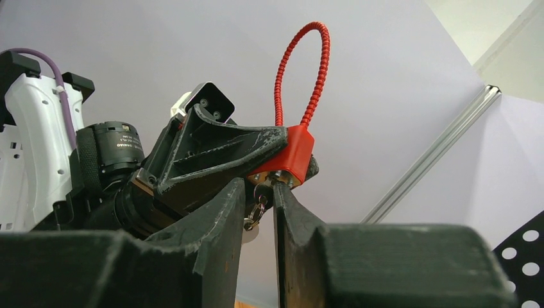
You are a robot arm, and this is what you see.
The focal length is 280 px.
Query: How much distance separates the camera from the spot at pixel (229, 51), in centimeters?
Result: 59.9 centimeters.
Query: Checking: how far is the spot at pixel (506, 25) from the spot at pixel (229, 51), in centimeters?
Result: 114.7 centimeters.
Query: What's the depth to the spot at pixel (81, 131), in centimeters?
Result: 25.8 centimeters.
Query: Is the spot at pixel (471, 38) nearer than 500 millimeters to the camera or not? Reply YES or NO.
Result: NO.
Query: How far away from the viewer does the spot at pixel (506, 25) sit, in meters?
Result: 1.065 meters.
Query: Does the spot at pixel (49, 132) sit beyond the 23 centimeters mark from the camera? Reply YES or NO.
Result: YES.
